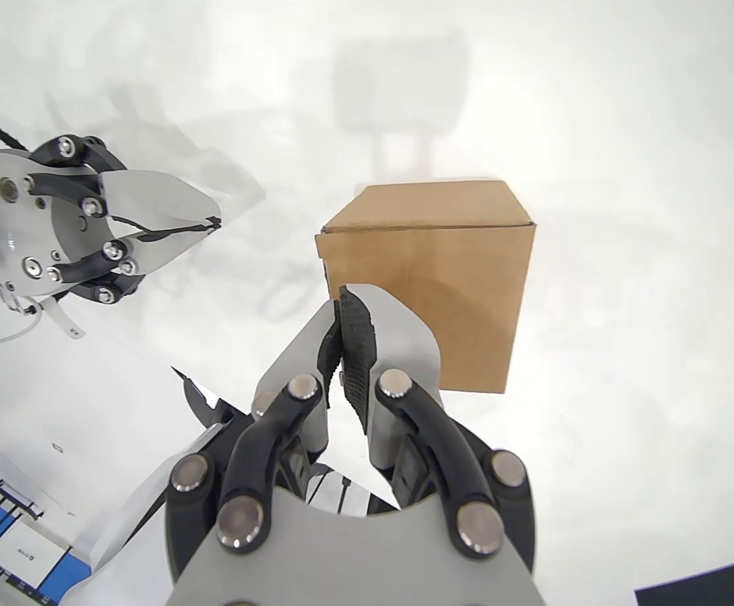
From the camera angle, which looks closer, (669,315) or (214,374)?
(669,315)

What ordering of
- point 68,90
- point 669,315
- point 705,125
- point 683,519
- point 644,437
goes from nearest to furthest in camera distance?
point 705,125 → point 669,315 → point 68,90 → point 644,437 → point 683,519

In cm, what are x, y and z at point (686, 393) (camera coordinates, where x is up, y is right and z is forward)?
(-6.5, 22.9, 20.6)

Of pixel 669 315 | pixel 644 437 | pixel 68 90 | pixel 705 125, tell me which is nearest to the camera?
pixel 705 125

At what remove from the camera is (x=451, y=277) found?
0.108 m

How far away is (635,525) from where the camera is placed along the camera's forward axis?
29.1 centimetres

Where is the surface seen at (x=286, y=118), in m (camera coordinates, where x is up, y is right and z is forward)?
(0.110, -0.048, 0.184)

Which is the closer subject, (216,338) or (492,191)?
(492,191)

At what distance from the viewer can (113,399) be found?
1706mm

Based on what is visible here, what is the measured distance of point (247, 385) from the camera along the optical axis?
12.76 inches

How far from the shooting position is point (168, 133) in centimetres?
20.7

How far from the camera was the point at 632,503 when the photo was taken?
27.5 centimetres

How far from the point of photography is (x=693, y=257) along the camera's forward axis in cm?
16.4

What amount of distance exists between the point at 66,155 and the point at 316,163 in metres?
0.123

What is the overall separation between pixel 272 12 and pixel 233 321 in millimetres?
220

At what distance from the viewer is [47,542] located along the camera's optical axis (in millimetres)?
3893

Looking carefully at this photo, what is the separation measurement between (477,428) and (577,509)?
0.502 ft

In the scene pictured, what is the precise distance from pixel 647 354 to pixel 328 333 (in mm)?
228

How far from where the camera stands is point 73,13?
0.178m

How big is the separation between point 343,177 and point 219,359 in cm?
22.3

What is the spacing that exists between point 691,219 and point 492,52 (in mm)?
138

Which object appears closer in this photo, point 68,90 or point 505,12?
point 505,12

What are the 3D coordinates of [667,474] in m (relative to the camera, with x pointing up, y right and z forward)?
(-0.148, 0.260, 0.246)
